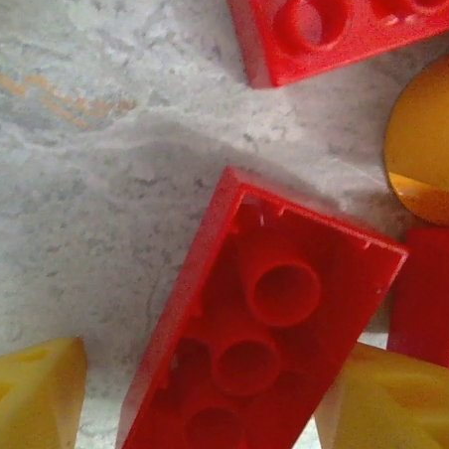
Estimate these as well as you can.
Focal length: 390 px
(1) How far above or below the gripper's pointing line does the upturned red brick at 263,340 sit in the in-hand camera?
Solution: 2.1 centimeters up
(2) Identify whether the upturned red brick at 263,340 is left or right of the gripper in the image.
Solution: right
